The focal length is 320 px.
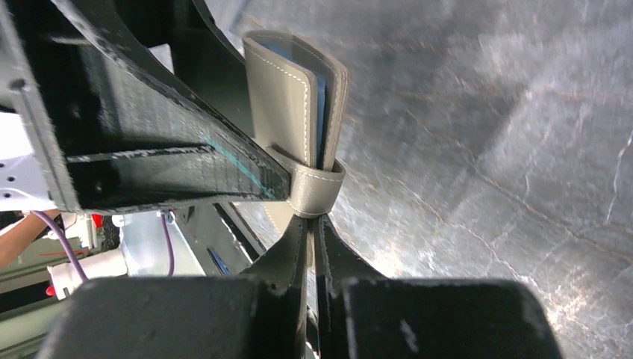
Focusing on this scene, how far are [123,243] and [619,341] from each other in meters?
0.998

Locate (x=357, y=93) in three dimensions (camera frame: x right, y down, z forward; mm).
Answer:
(29, -58, 215)

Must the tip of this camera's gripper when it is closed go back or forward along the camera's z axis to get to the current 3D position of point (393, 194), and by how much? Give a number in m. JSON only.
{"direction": "forward", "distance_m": 0.058}

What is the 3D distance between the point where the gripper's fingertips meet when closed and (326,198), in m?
0.019

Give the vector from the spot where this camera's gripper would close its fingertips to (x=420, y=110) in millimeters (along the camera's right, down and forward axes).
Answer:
(62, -57, 35)

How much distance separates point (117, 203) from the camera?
0.417 ft

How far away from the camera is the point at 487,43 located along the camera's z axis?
153mm

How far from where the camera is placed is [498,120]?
155mm

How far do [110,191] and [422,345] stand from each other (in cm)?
13.6

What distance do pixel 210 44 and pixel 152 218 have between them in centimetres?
53.7

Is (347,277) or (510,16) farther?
(510,16)

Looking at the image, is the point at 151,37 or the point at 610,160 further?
the point at 151,37

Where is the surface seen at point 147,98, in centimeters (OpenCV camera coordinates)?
(-5.9, -2.9, 11.3)

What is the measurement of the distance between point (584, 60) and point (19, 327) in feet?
19.636

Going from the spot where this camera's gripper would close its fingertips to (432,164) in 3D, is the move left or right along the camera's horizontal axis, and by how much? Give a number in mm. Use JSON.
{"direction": "right", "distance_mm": 69}

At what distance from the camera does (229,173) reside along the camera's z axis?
0.128 meters

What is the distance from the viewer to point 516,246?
0.520 feet

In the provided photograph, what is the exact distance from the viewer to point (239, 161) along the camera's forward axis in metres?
0.126

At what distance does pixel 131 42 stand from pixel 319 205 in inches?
3.53

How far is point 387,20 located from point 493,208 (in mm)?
122

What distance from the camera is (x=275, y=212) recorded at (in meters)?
0.165

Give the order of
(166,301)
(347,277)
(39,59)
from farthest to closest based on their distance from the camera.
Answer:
1. (39,59)
2. (347,277)
3. (166,301)

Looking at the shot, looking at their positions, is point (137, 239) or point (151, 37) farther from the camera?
point (137, 239)

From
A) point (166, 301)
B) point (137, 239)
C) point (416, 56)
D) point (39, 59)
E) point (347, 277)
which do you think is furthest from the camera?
point (137, 239)

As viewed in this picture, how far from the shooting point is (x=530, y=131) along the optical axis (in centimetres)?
14.6

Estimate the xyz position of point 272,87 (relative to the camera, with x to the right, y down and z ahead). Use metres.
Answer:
(-0.018, -0.039, 0.135)

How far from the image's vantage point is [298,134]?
0.423ft
